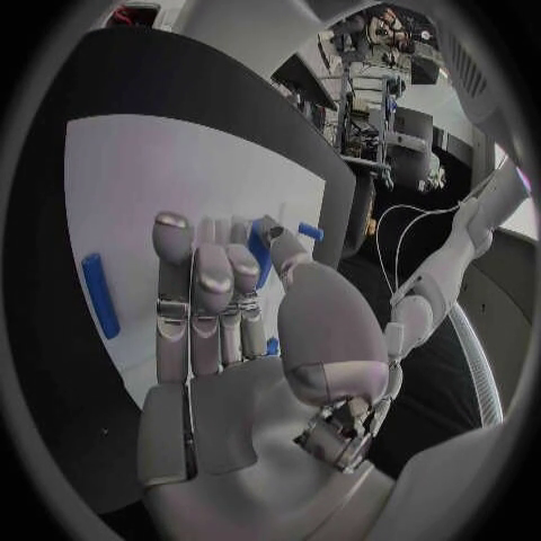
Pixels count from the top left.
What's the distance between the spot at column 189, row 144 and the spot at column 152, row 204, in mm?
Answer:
47 mm
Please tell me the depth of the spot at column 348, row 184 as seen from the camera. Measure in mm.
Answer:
458 mm
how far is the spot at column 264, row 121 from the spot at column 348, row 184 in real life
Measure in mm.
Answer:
449 mm
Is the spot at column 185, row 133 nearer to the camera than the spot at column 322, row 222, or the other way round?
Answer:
the spot at column 185, row 133
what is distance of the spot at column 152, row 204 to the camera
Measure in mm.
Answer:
90 mm
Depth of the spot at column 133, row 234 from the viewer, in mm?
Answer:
85 mm
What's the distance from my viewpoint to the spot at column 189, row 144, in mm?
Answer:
95 mm
